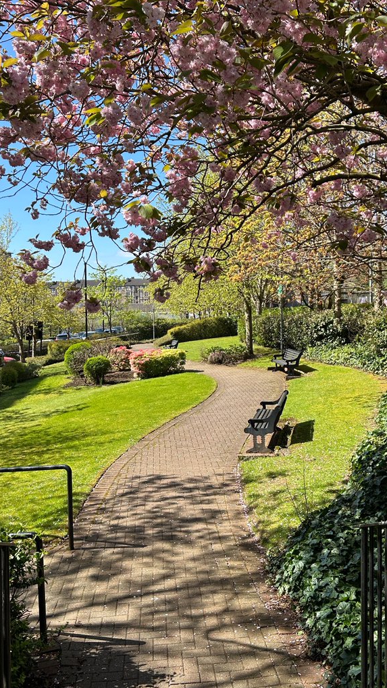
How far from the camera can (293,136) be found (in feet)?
15.8

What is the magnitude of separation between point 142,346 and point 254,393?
21870 millimetres

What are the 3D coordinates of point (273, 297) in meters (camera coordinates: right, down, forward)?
(3.99, -2.33, 27.24)

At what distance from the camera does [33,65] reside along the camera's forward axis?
12.1 feet

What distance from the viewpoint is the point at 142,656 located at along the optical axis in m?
4.13

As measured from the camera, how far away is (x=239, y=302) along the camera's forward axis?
25.1 metres

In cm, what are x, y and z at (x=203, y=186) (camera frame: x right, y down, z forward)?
(9, -147, 507)

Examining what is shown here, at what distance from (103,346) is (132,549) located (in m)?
21.3

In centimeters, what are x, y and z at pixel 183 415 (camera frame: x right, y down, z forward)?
(-26, 187, 1429)

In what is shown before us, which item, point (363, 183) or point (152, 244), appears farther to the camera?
point (363, 183)

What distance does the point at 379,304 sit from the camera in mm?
19246

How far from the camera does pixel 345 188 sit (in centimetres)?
729

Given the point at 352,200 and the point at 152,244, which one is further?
the point at 352,200

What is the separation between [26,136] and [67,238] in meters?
1.25

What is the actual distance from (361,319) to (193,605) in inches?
679

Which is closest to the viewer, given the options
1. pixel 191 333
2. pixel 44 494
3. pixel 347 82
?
pixel 347 82

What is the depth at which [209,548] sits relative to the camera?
237 inches

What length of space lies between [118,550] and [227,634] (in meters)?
2.13

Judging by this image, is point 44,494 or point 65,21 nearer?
point 65,21

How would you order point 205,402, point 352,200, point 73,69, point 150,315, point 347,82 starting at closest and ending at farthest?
point 347,82 < point 73,69 < point 352,200 < point 205,402 < point 150,315

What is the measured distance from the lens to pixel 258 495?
742 cm

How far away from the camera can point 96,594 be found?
518 centimetres

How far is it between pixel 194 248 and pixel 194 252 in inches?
22.7
